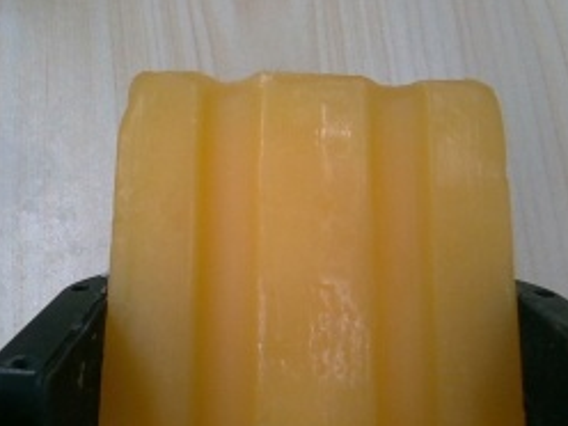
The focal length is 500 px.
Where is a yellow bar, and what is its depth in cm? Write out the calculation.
Pixel: (312, 417)
Opposite edges: (111, 306), (514, 306)
Size in pixels = 514 - 111 = 403 px
Physical size ≈ 6.5 cm
Distance = focal length · physical size / size in pixels = 500 · 6.5 / 403 = 8.1 cm
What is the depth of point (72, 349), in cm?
7.1
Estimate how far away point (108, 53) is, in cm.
18.9
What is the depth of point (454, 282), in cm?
7.9
